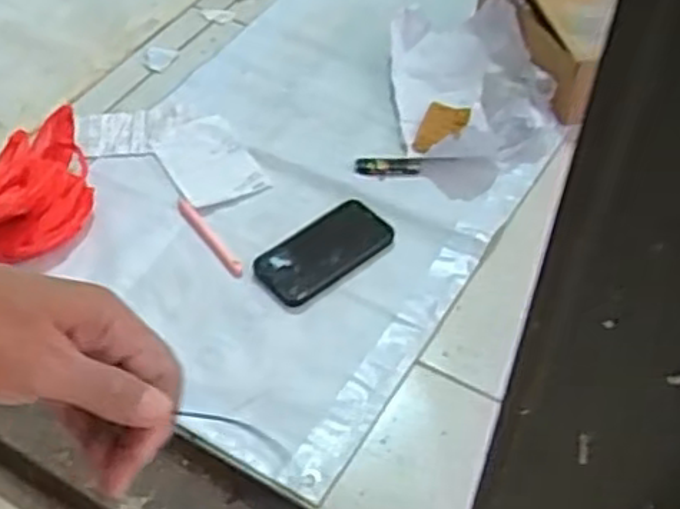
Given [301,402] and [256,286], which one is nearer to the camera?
[301,402]

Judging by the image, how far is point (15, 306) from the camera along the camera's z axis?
365mm

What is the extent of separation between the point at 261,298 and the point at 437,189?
0.261 meters

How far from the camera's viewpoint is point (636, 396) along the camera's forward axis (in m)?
0.370

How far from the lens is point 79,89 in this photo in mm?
1195

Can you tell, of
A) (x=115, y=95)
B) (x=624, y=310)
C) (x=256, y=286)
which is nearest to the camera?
(x=624, y=310)

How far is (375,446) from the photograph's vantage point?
84.3cm

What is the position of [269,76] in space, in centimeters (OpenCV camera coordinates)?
(-9.8, -24.8, 121.4)

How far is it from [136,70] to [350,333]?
21.31 inches

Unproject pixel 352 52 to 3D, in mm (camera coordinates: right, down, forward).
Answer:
(18, -283, 1221)

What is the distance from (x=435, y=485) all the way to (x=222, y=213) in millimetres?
408

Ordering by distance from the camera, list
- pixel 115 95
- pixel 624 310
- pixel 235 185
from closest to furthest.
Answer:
1. pixel 624 310
2. pixel 235 185
3. pixel 115 95

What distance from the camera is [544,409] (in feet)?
1.327

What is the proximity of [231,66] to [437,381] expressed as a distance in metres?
0.573

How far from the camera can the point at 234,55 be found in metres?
1.238

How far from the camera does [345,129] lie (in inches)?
44.82

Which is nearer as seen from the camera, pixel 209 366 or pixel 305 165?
pixel 209 366

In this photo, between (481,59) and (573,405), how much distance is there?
82.0 cm

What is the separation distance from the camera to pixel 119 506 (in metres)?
0.770

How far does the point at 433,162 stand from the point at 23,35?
0.657 metres

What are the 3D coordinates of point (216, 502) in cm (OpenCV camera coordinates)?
(-10.9, 22.0, 77.4)

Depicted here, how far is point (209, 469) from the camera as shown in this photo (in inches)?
31.34
